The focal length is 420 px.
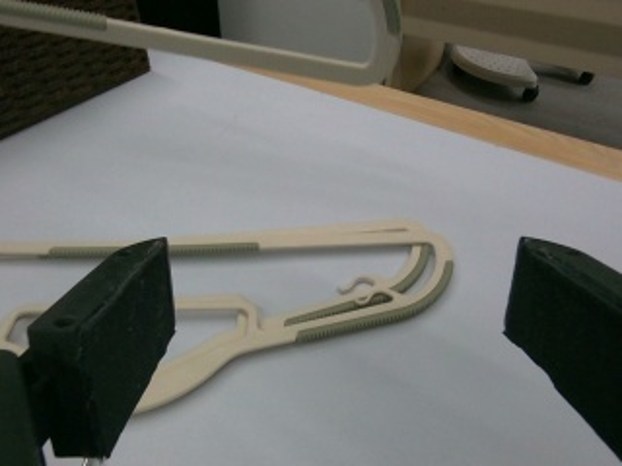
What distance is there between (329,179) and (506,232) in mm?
145

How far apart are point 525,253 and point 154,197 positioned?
0.312 m

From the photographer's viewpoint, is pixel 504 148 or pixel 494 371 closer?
pixel 494 371

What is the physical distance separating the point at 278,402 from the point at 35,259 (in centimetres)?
20.8

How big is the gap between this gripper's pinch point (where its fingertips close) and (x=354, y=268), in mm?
181

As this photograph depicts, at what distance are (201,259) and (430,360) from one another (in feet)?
0.542

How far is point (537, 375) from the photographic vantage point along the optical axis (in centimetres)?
23.4

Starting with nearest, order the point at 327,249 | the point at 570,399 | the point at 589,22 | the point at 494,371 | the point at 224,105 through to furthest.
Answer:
the point at 570,399 < the point at 494,371 < the point at 327,249 < the point at 224,105 < the point at 589,22

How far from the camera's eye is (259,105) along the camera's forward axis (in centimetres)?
46.0

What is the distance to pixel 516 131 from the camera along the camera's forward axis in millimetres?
463

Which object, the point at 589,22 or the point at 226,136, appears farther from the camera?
the point at 589,22

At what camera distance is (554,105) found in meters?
1.693

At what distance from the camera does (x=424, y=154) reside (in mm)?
391

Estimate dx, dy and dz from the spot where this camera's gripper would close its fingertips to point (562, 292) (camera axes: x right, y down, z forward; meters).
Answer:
(0.042, 0.005, -0.030)

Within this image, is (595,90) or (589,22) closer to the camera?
(589,22)

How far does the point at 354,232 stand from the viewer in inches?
12.44

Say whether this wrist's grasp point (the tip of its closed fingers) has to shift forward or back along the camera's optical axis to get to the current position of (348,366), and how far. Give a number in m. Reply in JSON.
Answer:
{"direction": "forward", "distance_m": 0.126}

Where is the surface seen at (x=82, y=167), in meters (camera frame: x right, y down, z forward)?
(-0.207, -0.059, 0.378)

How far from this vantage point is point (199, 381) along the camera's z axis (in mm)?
229

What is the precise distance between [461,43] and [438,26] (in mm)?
94

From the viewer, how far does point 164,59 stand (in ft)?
1.827

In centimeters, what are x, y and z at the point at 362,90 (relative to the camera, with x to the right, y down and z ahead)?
(6.4, -17.9, 52.8)

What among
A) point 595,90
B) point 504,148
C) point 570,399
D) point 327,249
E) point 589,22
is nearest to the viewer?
point 570,399

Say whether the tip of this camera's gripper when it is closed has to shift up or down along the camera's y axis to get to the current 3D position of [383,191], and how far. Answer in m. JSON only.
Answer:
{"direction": "up", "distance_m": 0.041}

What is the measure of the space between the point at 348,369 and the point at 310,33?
1581mm

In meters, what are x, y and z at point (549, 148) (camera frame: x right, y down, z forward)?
(0.245, -0.087, 0.437)

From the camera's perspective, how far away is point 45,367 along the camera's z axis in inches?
2.48
